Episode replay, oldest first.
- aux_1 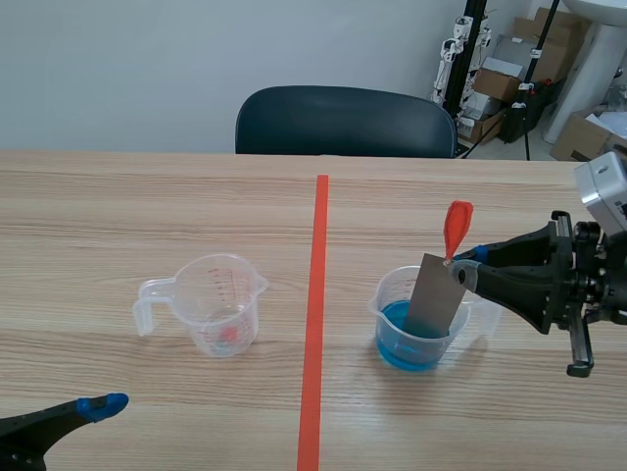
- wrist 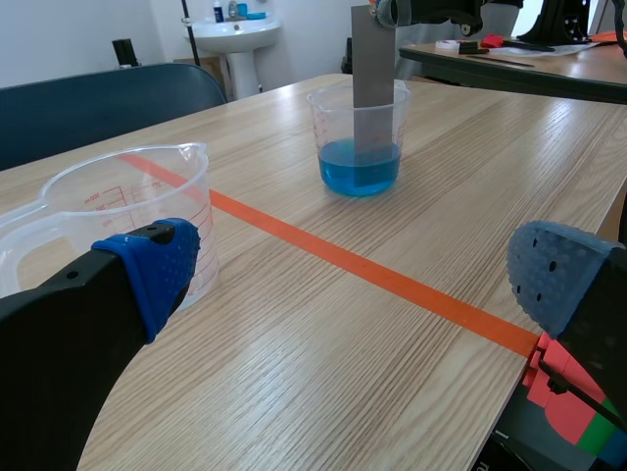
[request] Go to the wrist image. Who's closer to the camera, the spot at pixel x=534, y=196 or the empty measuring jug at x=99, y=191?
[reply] The empty measuring jug at x=99, y=191.
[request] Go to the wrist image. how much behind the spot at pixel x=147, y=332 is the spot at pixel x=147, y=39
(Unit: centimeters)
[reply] 206.7 cm.
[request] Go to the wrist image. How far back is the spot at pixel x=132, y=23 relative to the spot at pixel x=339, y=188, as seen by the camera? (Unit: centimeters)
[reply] 170.4 cm.
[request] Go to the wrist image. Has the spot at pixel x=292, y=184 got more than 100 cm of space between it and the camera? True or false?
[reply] False.
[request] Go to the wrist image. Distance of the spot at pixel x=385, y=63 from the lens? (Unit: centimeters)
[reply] 33.2 cm.
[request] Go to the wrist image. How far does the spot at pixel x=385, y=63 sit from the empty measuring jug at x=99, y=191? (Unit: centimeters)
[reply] 25.0 cm.
